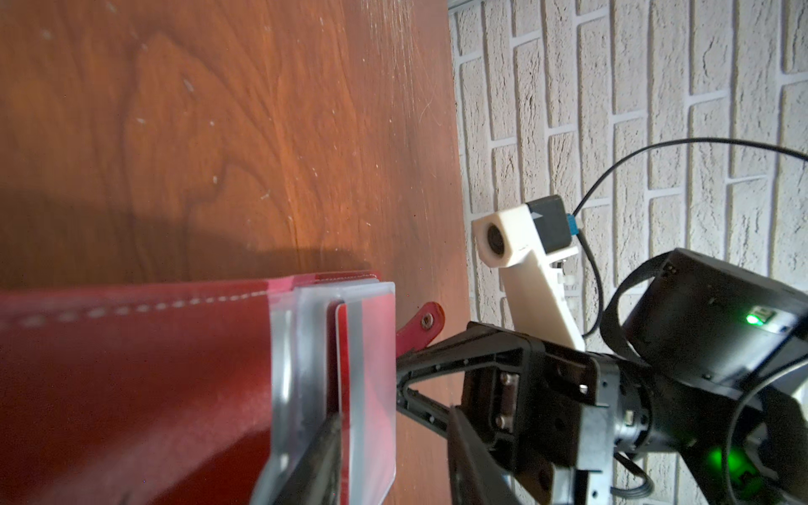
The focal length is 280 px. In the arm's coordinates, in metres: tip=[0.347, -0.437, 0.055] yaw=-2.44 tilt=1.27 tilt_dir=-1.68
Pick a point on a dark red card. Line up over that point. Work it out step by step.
Dark red card: at (343, 358)
Going straight down, the gripper lands at: (352, 422)
Error right in the picture ≈ -0.009 m
Error up in the picture ≈ 0.022 m
Picture right, in the arm's axes = (cos(yaw), sin(yaw)) = (cos(-2.44), sin(-2.44)) = (-0.764, -0.645)
Picture up, in the arm's axes = (-sin(yaw), cos(yaw)) = (0.645, -0.764)
Move = error right × picture right + error up × picture up = -0.009 × (-0.764, -0.645) + 0.022 × (0.645, -0.764) = (0.021, -0.011) m
Goal = tip + move = (0.347, -0.437) + (0.021, -0.011) = (0.368, -0.448) m
Length of the move = √(0.021² + (-0.011)²) = 0.024 m
Lined up to begin with (within 0.02 m)? 0.024 ≥ 0.02, so no
